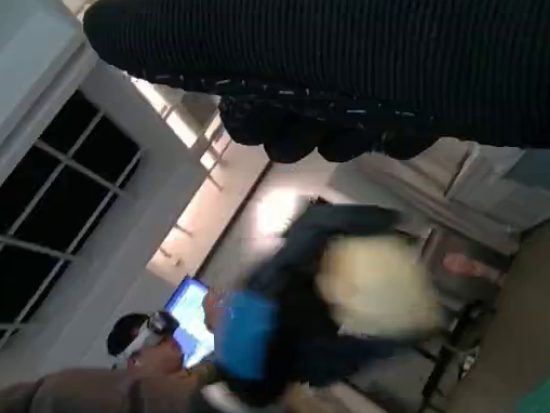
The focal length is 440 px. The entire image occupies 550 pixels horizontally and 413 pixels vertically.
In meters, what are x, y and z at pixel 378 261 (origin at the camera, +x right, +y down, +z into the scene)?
(0.048, 0.025, 0.199)

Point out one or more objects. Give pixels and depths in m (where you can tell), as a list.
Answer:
- person [86,408]
- roll [379,283]: 0.197 m

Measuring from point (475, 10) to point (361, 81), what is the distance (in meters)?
0.020

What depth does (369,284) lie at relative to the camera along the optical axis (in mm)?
198

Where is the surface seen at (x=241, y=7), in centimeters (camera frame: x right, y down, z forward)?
(-0.6, -3.5, 7.5)

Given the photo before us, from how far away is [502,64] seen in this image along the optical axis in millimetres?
62

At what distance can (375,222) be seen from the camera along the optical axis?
0.210 m

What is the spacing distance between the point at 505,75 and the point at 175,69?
0.058m

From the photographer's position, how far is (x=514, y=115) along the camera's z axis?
6.5 cm

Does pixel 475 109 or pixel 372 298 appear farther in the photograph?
pixel 372 298

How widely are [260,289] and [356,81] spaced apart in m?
0.169

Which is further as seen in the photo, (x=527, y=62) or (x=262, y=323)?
(x=262, y=323)

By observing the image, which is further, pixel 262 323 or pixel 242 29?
pixel 262 323

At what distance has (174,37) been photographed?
81 millimetres

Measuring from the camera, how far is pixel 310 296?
23.0 centimetres

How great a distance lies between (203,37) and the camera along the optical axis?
7.9cm

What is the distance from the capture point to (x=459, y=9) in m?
0.063
